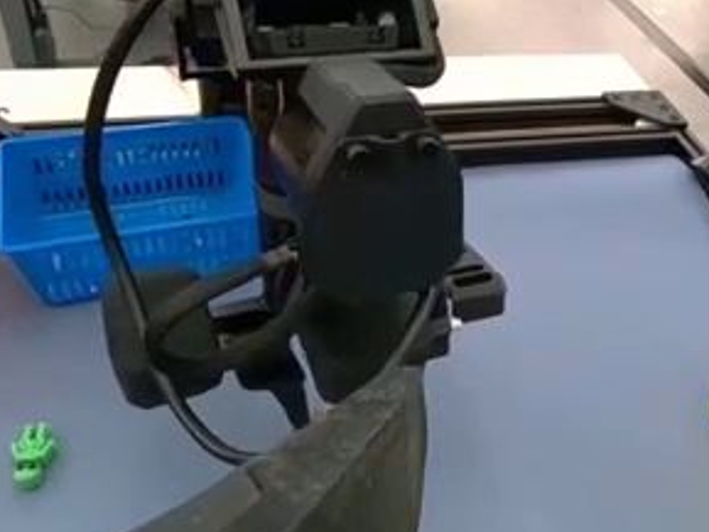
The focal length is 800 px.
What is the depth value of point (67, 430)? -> 45.8 cm.
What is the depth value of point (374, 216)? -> 27.6 cm.
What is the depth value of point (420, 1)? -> 31.5 cm.
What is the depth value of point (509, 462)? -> 43.5 cm.
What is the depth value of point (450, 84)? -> 77.0 cm.
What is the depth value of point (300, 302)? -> 35.0 cm.
